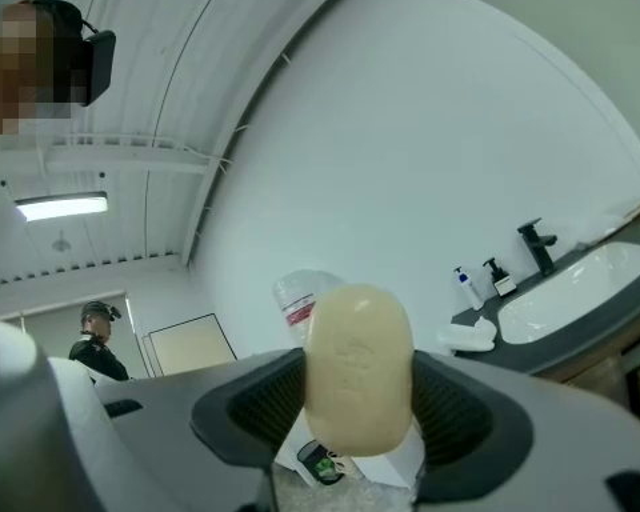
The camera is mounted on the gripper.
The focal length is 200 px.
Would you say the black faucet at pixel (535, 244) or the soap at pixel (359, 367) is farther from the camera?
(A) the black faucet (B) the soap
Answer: A
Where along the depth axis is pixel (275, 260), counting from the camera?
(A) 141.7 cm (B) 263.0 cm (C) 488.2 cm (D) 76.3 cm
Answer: A
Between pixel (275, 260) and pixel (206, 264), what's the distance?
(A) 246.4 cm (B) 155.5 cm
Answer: B
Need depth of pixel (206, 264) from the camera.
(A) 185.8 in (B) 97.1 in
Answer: B
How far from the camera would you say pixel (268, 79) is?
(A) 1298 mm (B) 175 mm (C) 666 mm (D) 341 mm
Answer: A
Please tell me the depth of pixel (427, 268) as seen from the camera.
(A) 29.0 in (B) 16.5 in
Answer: A
